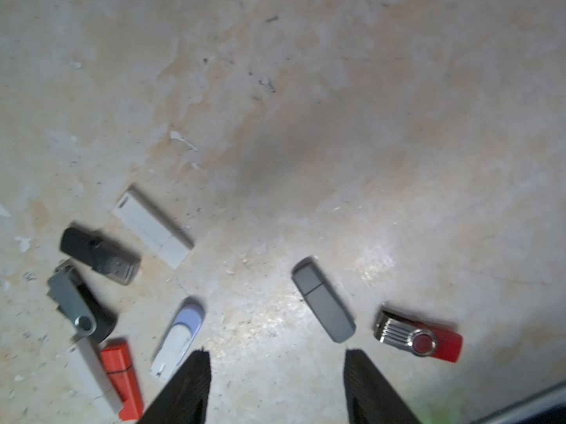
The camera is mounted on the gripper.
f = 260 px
Input: What is the separation between the fingertips and the red swivel drive at (418, 339)?
Output: 131 millimeters
Input: Work out how far left or right the grey drive at (322, 299) is from the claw.
Output: Right: 38 millimeters
Input: how much further forward from fingertips to the grey drive at (322, 299)
Output: 72 millimeters
Input: How far across, left or right, is the white-and-lilac drive at (180, 337) from the jaws?
Output: Left: 60 millimeters
Input: What depth does the camera see the white-and-lilac drive at (180, 337) at?
Output: 187 millimeters
